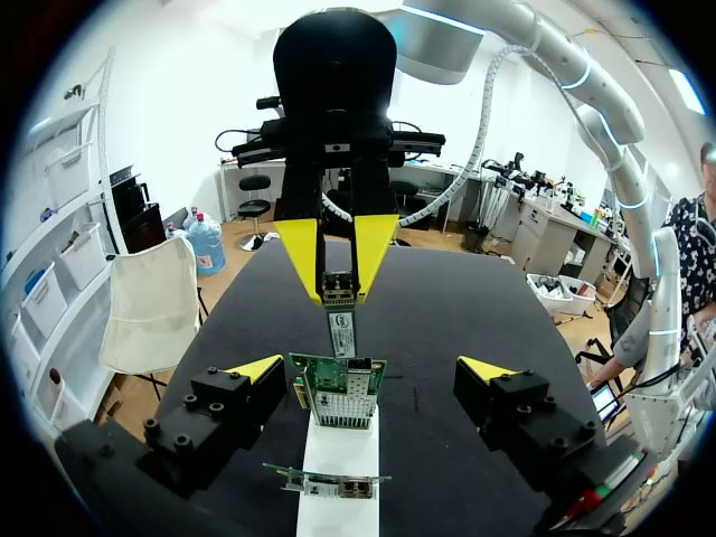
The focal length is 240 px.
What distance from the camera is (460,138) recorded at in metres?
2.35

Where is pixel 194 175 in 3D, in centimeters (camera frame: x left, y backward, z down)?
(178.9, -176.1, -101.1)

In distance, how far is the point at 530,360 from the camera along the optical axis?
313 mm

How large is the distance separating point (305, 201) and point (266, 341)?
0.874 feet

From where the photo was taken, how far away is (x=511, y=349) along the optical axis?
0.34 meters

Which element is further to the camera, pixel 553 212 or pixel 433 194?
pixel 433 194

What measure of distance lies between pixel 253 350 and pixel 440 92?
3017 mm

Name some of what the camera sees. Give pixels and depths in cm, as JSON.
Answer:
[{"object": "optical module", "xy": [338, 317], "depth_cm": 13.2}]

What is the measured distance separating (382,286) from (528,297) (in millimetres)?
354

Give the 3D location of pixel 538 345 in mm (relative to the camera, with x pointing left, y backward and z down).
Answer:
(-317, -342, 133)

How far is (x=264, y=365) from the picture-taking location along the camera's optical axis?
0.293ft

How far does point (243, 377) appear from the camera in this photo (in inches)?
2.76

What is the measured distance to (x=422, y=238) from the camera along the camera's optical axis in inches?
95.69

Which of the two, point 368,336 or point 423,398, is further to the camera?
point 368,336

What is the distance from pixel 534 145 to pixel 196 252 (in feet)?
12.50

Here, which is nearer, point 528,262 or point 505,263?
point 505,263

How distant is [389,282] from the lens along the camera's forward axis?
0.47 metres

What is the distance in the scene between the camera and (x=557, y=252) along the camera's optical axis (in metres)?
1.49
